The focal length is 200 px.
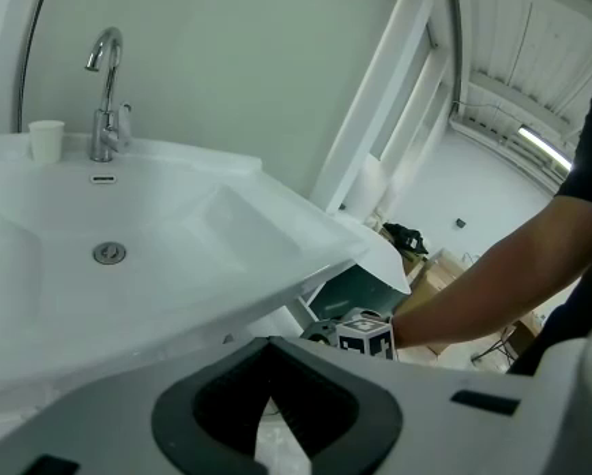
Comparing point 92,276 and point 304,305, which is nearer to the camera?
point 92,276

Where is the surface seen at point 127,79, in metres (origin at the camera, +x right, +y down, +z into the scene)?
(-0.461, -0.454, 0.374)

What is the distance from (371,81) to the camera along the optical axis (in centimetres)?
116.1

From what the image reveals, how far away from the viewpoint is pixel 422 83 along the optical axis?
177.1cm

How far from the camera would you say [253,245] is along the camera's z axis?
18.05 inches

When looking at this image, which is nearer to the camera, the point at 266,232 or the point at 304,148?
the point at 266,232

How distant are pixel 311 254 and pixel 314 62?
3.236ft

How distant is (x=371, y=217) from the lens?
2662 mm

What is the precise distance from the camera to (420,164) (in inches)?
114.98

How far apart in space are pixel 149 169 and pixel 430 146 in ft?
12.22

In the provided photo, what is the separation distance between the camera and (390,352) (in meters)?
0.29

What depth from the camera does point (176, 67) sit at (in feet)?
1.50

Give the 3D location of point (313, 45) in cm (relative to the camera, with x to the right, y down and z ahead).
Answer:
(11.1, -89.1, 75.5)

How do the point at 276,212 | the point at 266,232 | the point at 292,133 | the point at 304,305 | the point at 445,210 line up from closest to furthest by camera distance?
the point at 266,232 → the point at 276,212 → the point at 304,305 → the point at 292,133 → the point at 445,210

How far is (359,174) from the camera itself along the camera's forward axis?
7.442 feet

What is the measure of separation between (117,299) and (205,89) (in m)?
0.69

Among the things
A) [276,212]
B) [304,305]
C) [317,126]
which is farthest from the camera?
[317,126]

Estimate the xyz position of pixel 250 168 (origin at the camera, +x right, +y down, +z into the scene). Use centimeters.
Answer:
(-15.7, -24.4, 68.8)

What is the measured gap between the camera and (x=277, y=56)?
67.9cm

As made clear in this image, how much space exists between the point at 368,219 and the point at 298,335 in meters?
2.27

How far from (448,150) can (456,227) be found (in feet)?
4.76

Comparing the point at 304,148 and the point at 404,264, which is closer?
the point at 304,148

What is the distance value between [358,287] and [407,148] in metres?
1.90
